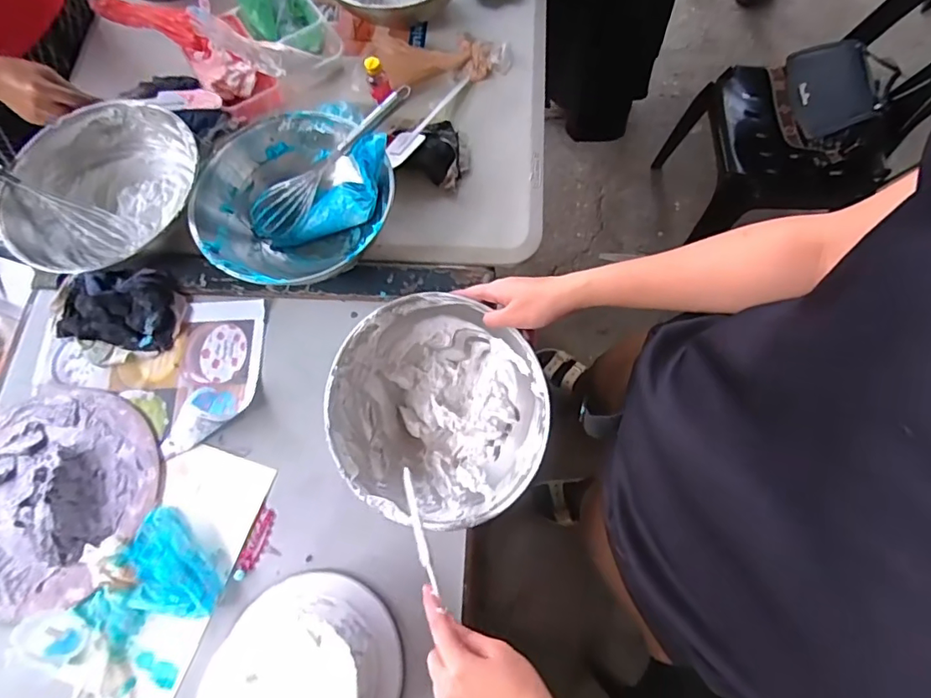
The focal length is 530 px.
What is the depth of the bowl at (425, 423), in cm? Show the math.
Endpoints: (437, 292), (437, 531)
Real size ≈ 26.3 cm
Apparent size = 531 − 292 = 239 px
Depth = focal length × real size ÷ apparent size = 530 × 26.3 ÷ 239 = 58.3 cm
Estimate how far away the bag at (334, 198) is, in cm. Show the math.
Endpoints: (384, 133), (281, 249)
Real size ≈ 20.4 cm
Apparent size = √((384 − 281)² + (249 − 133)²) = 155 px
Depth = focal length × real size ÷ apparent size = 530 × 20.4 ÷ 155 = 69.8 cm
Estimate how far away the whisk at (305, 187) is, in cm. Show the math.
Endpoints: (249, 218), (409, 95)
Real size ≈ 26.0 cm
Apparent size = √((409 − 249)² + (218 − 95)²) = 202 px
Depth = focal length × real size ÷ apparent size = 530 × 26.0 ÷ 202 = 68.2 cm
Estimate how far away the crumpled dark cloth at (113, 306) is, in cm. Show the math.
Endpoints: (59, 312), (183, 311)
Real size ≈ 15.8 cm
Apparent size = √((183 − 59)² + (312 − 311)²) = 124 px
Depth = focal length × real size ÷ apparent size = 530 × 15.8 ÷ 124 = 67.5 cm
